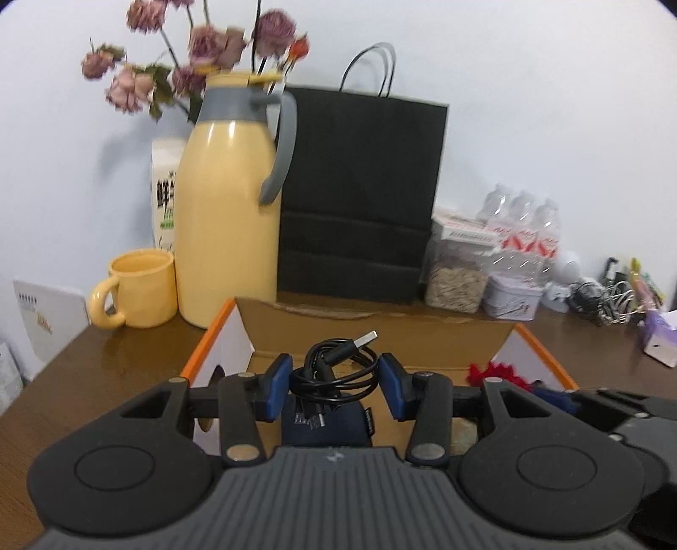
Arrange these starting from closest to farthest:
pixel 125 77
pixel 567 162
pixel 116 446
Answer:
pixel 116 446, pixel 125 77, pixel 567 162

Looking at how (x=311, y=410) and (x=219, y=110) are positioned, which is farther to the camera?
(x=219, y=110)

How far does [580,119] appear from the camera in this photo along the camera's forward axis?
1.547 feet

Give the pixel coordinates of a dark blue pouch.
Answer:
(329, 427)

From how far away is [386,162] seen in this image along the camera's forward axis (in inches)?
17.39

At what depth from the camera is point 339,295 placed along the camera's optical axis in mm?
516

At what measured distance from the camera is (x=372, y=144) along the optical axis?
43.4cm

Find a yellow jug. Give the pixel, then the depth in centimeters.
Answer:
[229,220], 33.2 centimeters

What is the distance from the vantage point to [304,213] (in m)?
0.48

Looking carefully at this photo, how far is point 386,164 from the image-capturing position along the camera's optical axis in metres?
0.44

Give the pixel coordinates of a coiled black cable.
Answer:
[339,368]

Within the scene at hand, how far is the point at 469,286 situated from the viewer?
49.0cm

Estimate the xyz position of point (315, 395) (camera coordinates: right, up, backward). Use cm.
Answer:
(-0.9, -5.1, -13.7)

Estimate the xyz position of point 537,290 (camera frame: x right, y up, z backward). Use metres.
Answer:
(0.364, -0.015, -0.491)

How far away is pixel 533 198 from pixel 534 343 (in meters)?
0.39

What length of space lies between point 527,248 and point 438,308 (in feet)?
0.77

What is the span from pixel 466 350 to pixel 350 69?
0.50 meters

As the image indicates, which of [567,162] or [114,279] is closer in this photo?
[114,279]

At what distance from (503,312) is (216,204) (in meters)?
0.48

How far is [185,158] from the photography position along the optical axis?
316 millimetres
